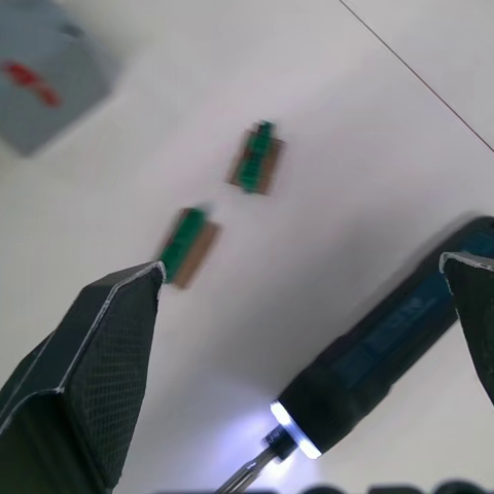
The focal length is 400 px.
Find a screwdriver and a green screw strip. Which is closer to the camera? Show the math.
Screwdriver: at (355, 371), depth ≈ 20.2 cm
Green screw strip: at (192, 223), depth ≈ 22.9 cm
Compare the depths: 20.2 < 22.9
Closer: screwdriver
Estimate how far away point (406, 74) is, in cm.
28.1
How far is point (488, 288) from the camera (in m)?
0.083
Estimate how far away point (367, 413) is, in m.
0.202
